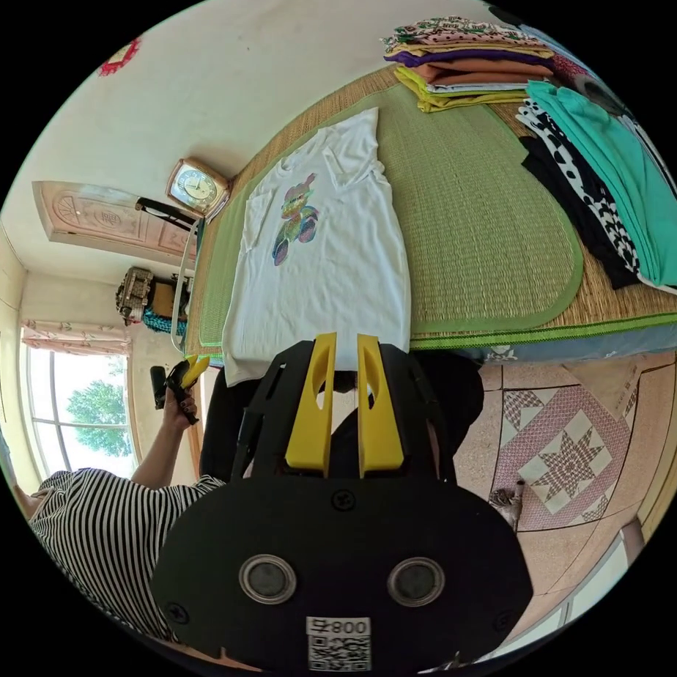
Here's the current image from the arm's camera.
what is distance of the point at x=196, y=290 to the camera
[cm]
Answer: 90.7 cm
Calculate the distance from the point at x=234, y=289 to the point at x=504, y=337. [cm]
Answer: 63.0 cm
is the point at x=234, y=289 closer than 100 cm to the camera
Write 1 for yes and 0 for no.
Answer: 1
Which one is more in the foreground, the point at x=473, y=438 or the point at x=504, y=337?
Answer: the point at x=504, y=337
depth from camera for the point at x=501, y=256
[cm]
Answer: 18.0 cm
Depth reading at the point at x=244, y=251 (cm)?
Answer: 56.8 cm
